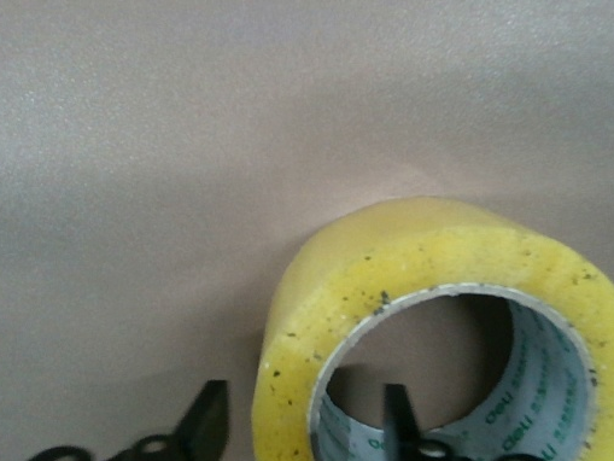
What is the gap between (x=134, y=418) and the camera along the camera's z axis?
0.17 metres

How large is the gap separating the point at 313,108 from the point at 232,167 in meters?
0.03

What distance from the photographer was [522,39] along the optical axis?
0.470ft

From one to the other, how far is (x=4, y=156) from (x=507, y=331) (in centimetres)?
17.6

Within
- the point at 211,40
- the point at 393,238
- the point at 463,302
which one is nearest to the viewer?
the point at 393,238

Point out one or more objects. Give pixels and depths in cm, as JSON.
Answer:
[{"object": "tape", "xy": [308, 337], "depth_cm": 11.4}]

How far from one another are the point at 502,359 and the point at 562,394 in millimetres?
33

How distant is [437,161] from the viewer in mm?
151

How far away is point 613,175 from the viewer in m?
0.15

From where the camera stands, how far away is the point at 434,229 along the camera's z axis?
0.11 metres

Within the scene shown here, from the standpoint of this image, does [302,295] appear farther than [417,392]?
No

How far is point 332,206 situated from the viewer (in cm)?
15.3

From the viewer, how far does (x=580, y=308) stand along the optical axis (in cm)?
11.3

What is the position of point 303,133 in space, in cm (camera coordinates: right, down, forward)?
(-0.1, -3.0, 14.8)

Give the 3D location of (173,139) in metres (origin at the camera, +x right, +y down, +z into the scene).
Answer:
(-0.041, -0.028, 0.148)

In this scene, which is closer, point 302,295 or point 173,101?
point 302,295

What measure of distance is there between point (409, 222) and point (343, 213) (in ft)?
0.12

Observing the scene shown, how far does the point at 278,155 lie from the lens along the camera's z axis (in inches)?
5.86
